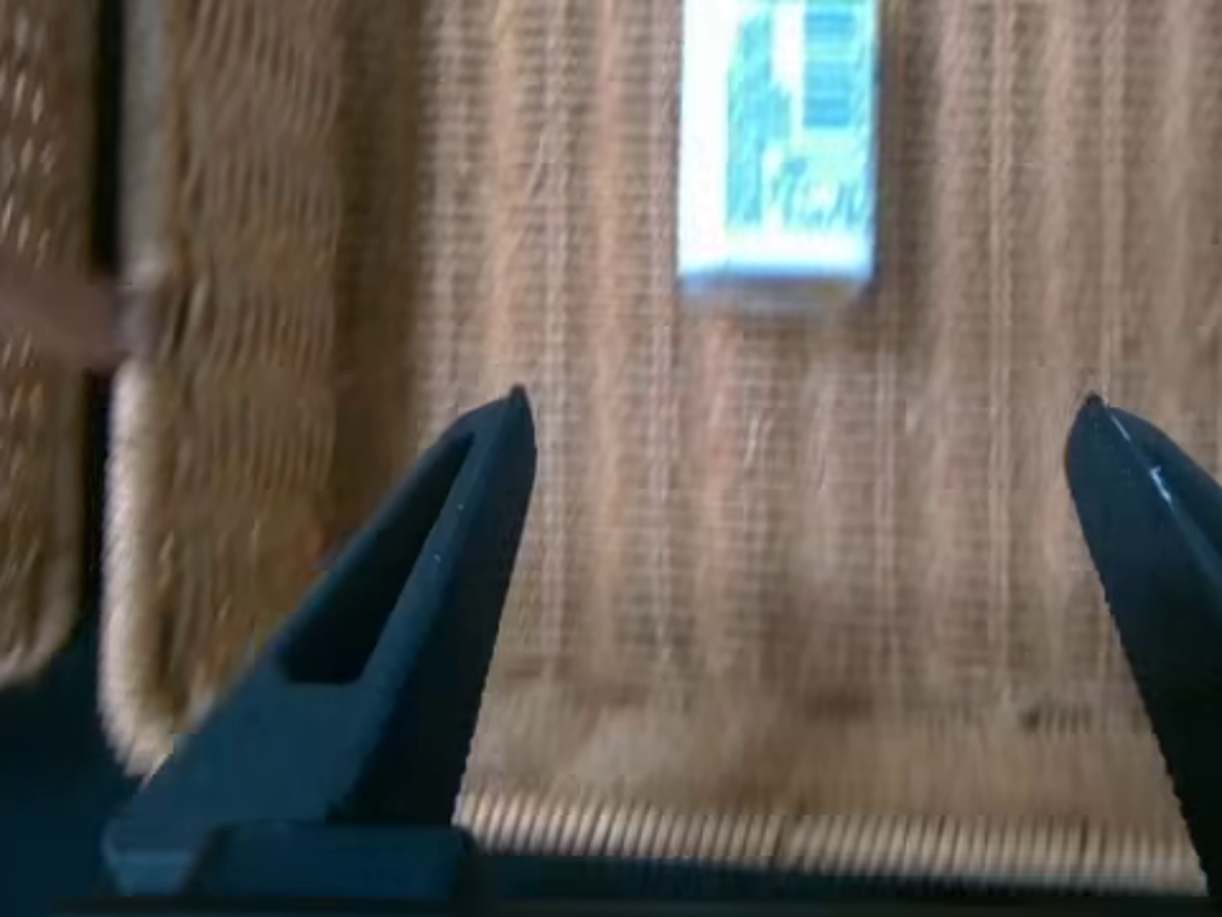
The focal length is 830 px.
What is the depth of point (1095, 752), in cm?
19.2
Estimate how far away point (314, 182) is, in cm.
20.7
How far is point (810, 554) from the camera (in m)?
0.22
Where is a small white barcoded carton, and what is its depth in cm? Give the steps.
Location: (780, 54)
Edge pixels: (681, 154), (877, 157)
Apparent span = √((877 − 681)² + (157 − 154)²) = 196 px
Physical span ≈ 4.2 cm
Distance = focal length × physical span ÷ apparent span = 830 × 4.2 ÷ 196 = 17.8 cm
